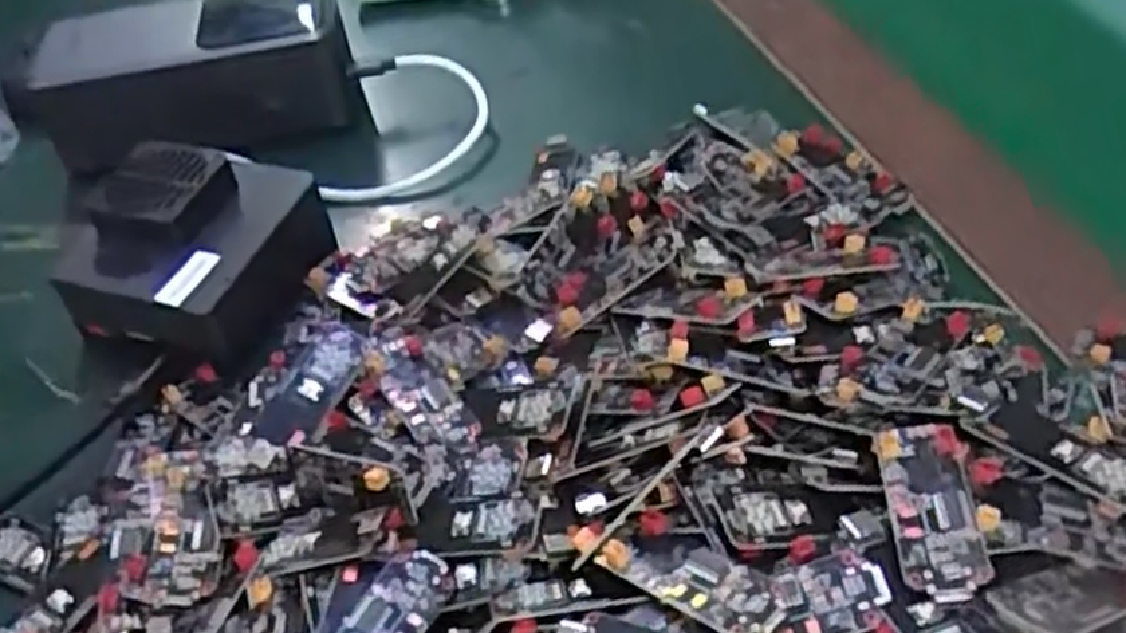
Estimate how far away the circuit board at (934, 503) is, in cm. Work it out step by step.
Edges: (912, 426), (954, 603)
True span ≈ 4.4 cm
Span in pixels = sqrt((954 - 912)^2 + (603 - 426)^2) = 182 px
Focal length ≈ 1070 px
Distance from the camera = focal length * true span / span in pixels = 1070 * 4.4 / 182 = 25.9 cm
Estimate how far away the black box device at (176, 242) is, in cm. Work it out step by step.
Edges: (70, 187), (335, 251)
True span ≈ 9.9 cm
Span in pixels = sqrt((335 - 70)^2 + (251 - 187)^2) = 273 px
Distance from the camera = focal length * true span / span in pixels = 1070 * 9.9 / 273 = 38.8 cm
